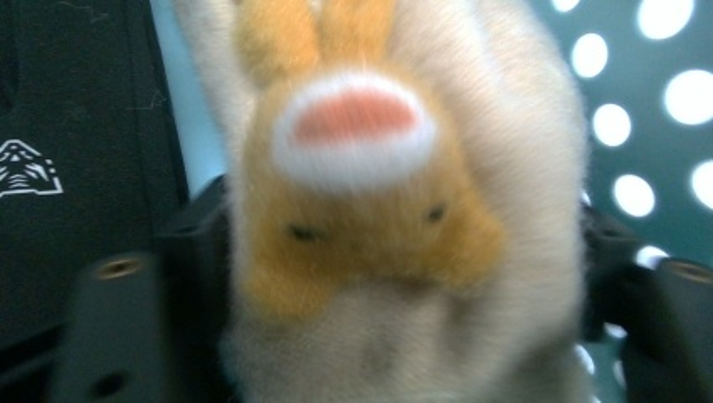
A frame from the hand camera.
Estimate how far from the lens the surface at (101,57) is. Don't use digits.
nine centimetres

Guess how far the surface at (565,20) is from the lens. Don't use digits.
seven centimetres

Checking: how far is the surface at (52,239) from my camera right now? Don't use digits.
eight centimetres

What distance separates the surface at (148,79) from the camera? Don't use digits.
ten centimetres

